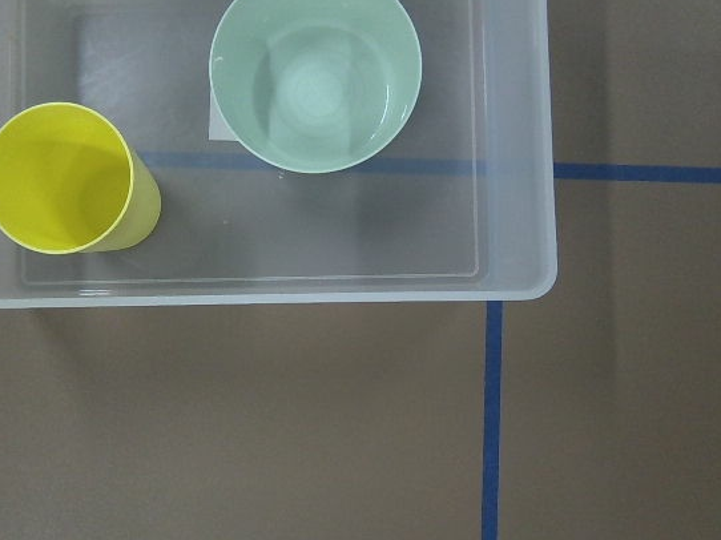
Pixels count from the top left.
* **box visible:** Yes
